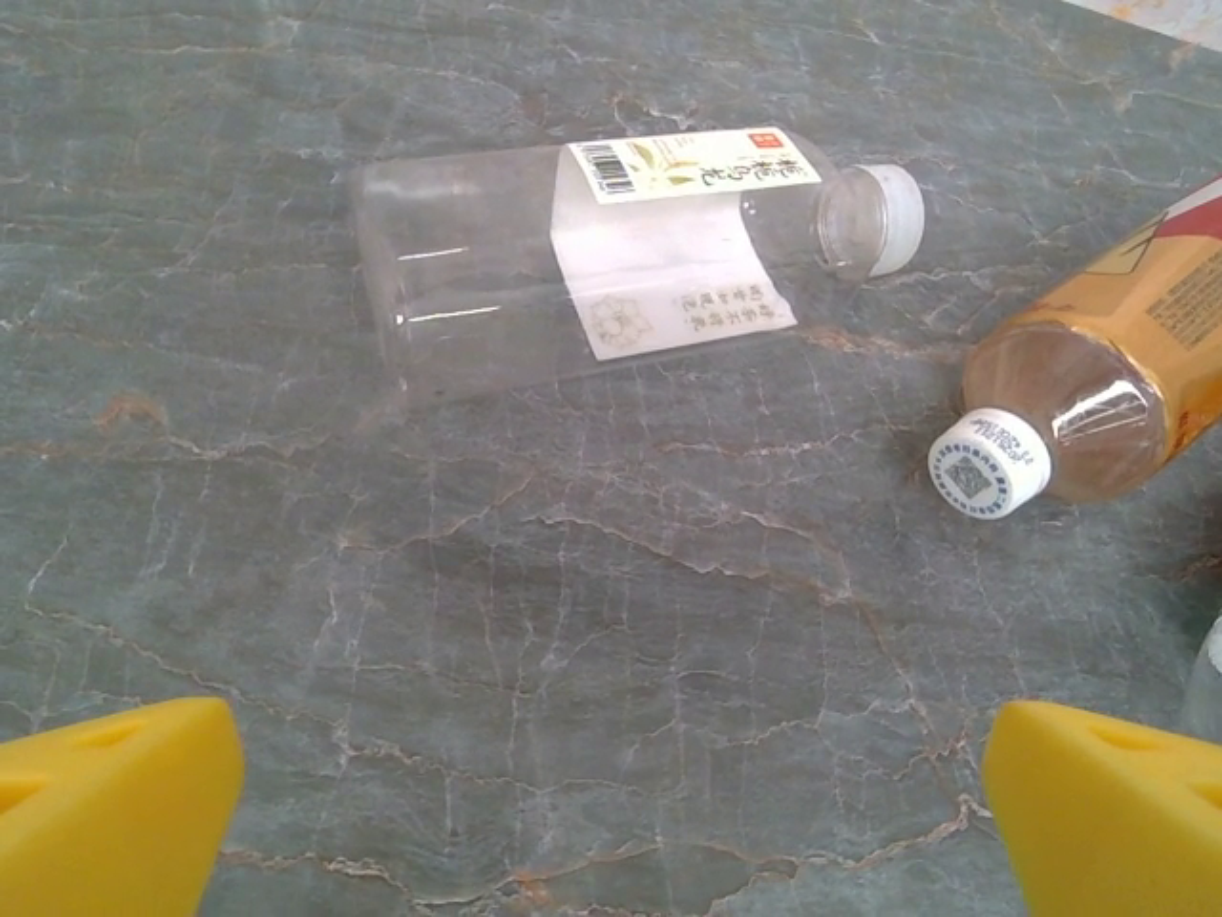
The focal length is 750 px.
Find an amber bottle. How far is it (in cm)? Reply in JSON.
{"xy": [1108, 373], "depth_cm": 21.6}
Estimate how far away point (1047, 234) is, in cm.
33.3
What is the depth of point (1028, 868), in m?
0.086
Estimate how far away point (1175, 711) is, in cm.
23.3
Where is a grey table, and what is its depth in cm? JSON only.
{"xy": [573, 614], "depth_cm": 21.9}
